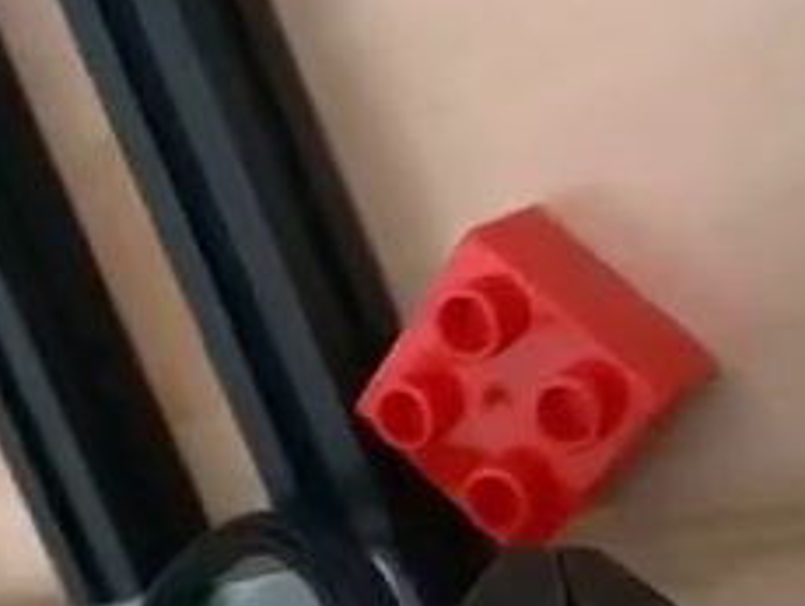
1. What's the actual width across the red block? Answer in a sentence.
I'd put it at 1.2 in.
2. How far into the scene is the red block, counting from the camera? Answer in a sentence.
Its depth is about 5.5 in.
